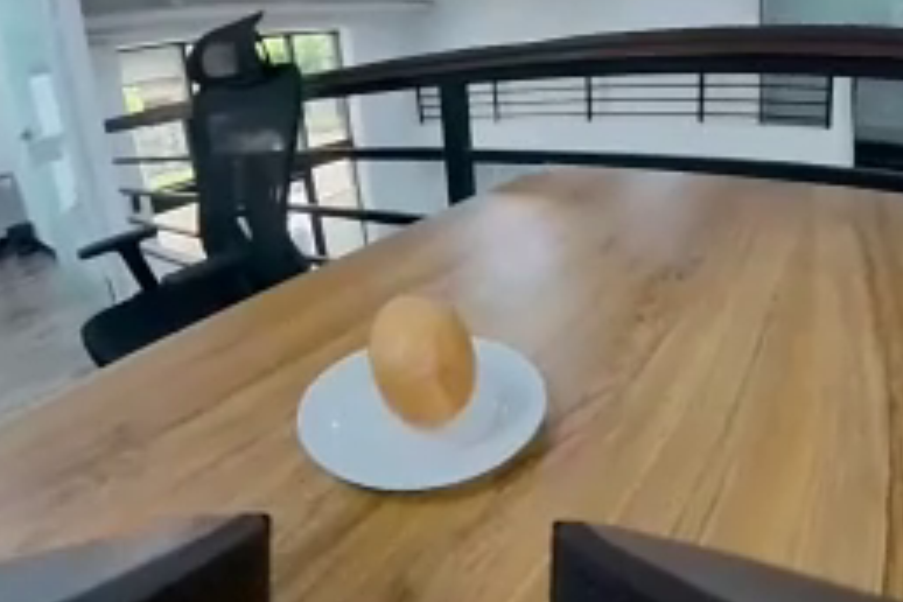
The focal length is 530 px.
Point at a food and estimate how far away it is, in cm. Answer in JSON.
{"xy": [421, 358], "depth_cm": 28.1}
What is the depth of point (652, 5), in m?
5.55
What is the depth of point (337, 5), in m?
6.05
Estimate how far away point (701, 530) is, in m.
0.21
